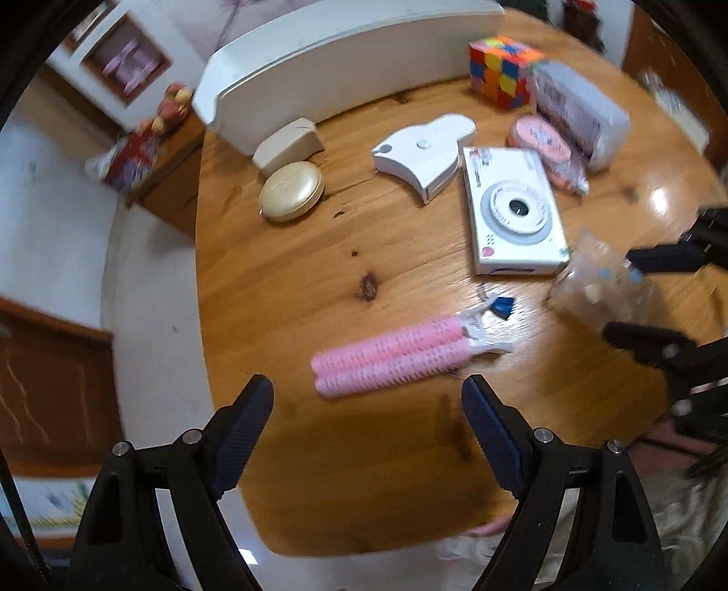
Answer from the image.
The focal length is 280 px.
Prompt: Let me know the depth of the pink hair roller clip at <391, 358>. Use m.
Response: about 0.128 metres

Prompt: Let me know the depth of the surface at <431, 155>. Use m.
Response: about 0.157 metres

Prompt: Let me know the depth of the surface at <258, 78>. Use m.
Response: about 0.154 metres

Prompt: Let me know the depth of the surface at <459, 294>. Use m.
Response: about 0.147 metres

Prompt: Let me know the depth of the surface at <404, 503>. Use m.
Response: about 0.122 metres

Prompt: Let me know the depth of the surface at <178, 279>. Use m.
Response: about 1.130 metres

